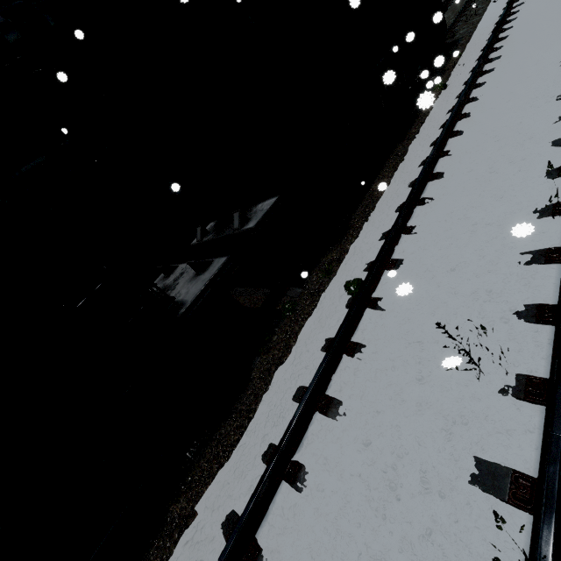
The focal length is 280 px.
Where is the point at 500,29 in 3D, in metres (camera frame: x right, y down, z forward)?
(6.85, -7.81, 8.72)

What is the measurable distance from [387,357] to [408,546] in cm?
163

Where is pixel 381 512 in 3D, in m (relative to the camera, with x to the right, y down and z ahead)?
(0.83, 1.90, 2.30)

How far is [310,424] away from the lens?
322 cm

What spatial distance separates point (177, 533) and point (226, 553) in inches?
48.3

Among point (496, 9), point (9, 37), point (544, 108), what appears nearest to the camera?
point (544, 108)

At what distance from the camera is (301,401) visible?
3277 mm

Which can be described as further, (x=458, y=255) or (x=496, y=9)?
(x=496, y=9)

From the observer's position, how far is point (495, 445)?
7.11ft

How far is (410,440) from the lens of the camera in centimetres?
253

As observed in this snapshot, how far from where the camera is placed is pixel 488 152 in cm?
484

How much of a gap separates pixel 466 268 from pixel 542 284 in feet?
2.47

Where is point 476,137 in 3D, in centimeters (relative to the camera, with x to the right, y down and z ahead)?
(376, -275, 538)

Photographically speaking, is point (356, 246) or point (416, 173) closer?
point (356, 246)

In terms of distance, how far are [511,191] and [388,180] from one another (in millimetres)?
2987

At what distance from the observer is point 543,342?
2455 millimetres

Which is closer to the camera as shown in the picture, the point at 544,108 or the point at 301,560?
the point at 301,560

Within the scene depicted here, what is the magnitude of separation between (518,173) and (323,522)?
16.5ft

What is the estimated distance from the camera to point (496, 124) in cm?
527

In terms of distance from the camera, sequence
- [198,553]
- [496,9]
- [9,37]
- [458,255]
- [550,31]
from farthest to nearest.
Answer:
[496,9], [550,31], [9,37], [458,255], [198,553]

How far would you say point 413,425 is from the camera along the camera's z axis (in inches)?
103

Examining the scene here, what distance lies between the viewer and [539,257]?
2.97 m

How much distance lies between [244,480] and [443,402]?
237 centimetres
